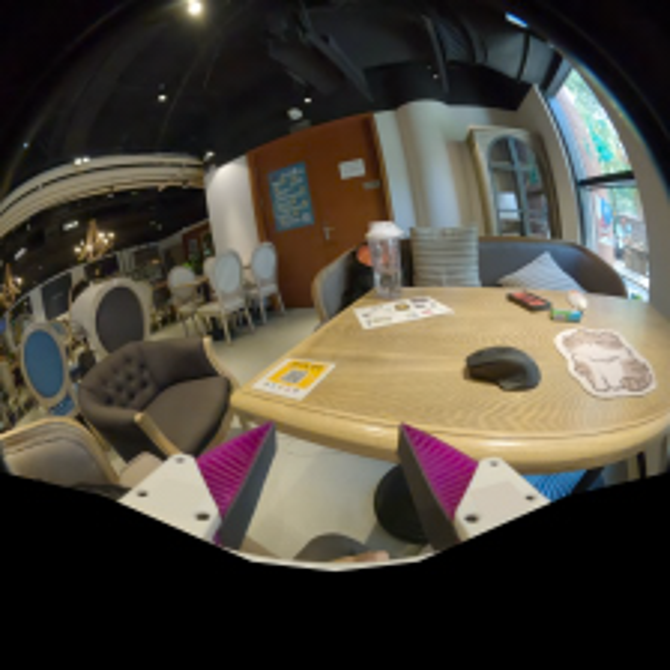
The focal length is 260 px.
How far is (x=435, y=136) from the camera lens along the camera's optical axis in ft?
6.61

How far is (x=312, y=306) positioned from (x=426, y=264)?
8.140 ft

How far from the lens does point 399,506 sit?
80.1 centimetres

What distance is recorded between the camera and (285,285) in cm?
380.6

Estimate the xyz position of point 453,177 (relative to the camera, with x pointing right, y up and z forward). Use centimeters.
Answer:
(124.8, 165.6, 220.6)

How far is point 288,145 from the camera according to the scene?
2.75m

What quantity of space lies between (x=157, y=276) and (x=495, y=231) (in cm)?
701.1

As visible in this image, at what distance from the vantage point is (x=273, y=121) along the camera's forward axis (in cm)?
246.5

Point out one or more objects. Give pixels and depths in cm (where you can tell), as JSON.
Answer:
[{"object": "yellow booklet", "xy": [294, 378], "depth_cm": 41.5}, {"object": "light patterned mouse mat", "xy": [608, 360]}, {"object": "pink bottle", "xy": [384, 255], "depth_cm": 68.6}, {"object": "dark mouse", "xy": [503, 369], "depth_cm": 28.6}, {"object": "grey armchair", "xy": [151, 390], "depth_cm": 95.9}, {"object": "round wooden table", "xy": [405, 375], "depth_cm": 36.8}]

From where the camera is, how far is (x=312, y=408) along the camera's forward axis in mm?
335

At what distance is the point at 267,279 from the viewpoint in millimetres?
3374

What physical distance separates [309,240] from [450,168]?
2014 millimetres

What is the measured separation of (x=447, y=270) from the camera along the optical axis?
1.44m

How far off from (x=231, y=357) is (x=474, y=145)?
3272 millimetres

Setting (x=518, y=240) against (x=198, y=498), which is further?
(x=518, y=240)

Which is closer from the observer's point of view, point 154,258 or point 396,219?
point 396,219

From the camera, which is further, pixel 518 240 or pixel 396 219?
pixel 396 219

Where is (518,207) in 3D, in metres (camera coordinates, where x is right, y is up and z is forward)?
(1.782, 1.225, 1.834)
